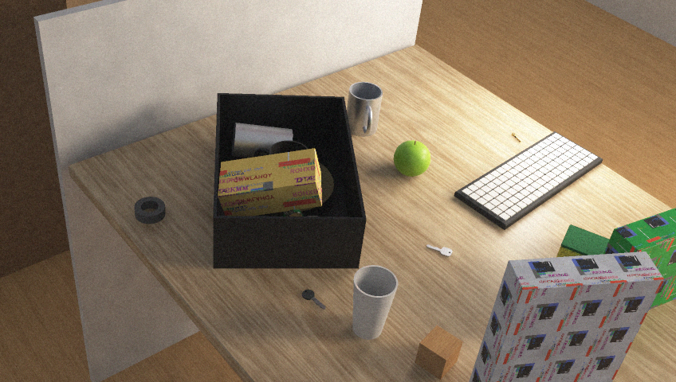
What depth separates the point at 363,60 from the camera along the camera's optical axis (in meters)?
2.047

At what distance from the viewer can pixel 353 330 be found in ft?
4.426

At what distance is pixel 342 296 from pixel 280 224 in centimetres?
16.9

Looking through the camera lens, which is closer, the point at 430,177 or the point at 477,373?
the point at 477,373

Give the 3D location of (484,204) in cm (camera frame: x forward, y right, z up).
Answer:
(161.7, 29.2, -2.6)

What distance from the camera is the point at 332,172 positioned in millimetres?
1668

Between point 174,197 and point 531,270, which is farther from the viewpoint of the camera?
point 174,197

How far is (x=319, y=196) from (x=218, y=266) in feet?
0.710

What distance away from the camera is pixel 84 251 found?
178.9 cm

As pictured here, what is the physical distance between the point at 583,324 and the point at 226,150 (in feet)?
2.796

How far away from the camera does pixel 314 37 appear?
188.5cm

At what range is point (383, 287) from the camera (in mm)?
1328

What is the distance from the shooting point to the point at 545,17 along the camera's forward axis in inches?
154.88

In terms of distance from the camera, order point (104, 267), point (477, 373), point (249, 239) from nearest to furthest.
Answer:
point (477, 373)
point (249, 239)
point (104, 267)

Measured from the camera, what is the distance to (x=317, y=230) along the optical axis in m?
1.394

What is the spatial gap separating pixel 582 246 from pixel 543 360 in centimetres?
41.5

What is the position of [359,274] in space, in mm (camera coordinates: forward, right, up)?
(1306, 35, -136)
